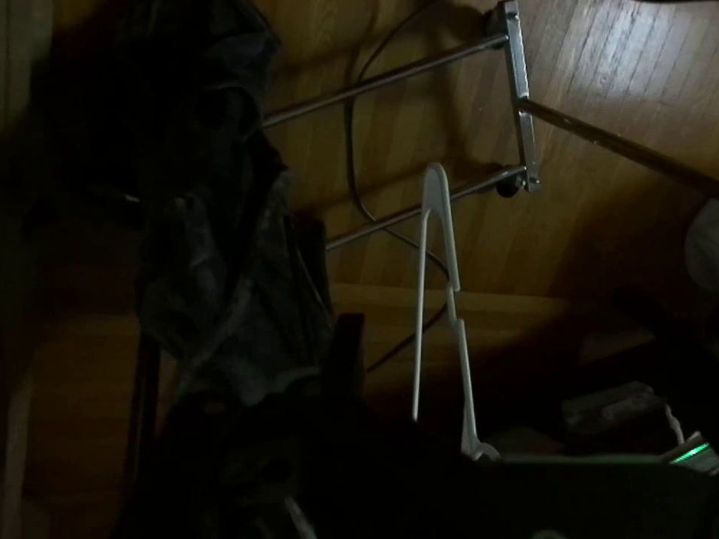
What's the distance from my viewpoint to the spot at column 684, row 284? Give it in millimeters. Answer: 1497mm
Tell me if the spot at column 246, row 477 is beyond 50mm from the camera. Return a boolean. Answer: True
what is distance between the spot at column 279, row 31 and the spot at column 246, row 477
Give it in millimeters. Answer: 952mm
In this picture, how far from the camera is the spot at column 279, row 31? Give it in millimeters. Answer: 946mm
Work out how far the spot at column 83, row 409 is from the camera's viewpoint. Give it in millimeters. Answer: 1160mm
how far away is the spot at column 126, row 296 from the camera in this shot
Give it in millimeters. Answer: 1075mm
